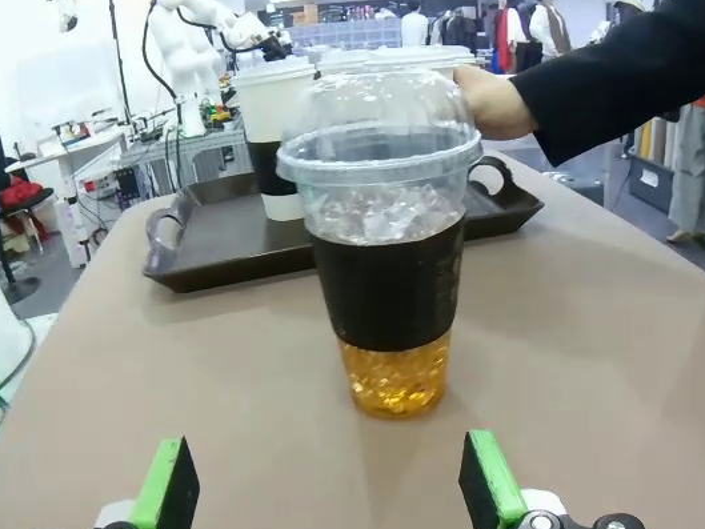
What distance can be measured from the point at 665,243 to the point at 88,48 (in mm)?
3165

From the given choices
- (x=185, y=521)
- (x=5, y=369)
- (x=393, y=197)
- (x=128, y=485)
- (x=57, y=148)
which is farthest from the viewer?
(x=57, y=148)

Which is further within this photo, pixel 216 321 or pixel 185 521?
pixel 216 321

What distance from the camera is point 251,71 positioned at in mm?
463

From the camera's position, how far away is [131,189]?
214.6 cm

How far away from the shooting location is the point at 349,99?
18.3cm

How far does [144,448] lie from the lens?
251 millimetres

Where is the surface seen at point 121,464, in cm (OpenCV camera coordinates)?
(-13.4, 11.2, 23.9)

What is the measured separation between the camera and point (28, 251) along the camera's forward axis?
319.1cm

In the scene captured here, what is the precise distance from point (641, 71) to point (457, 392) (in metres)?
0.345

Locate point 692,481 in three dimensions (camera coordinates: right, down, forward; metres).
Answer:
(0.168, 0.106, 0.180)

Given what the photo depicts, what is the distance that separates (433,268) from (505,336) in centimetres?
13.2

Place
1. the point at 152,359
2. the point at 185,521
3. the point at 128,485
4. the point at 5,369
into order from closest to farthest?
the point at 185,521, the point at 128,485, the point at 152,359, the point at 5,369

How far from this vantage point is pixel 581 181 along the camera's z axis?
2074 mm

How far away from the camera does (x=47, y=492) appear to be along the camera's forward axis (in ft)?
0.718

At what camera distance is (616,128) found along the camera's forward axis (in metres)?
0.410

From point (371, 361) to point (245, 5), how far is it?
19.299 ft

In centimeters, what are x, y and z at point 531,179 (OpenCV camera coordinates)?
(23.7, -11.7, 61.0)

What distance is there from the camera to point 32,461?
0.240 meters

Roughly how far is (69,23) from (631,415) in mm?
2674

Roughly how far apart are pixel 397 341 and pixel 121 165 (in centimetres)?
223.3

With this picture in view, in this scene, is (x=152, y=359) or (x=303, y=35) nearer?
(x=152, y=359)

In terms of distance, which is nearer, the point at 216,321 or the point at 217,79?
the point at 216,321
